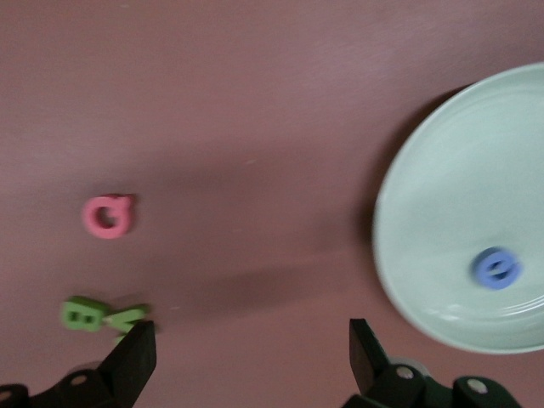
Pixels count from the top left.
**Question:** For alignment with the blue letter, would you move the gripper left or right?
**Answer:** right

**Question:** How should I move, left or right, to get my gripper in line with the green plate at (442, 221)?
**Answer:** right

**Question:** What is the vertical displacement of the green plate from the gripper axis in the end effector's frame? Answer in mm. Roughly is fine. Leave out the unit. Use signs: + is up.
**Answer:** 39

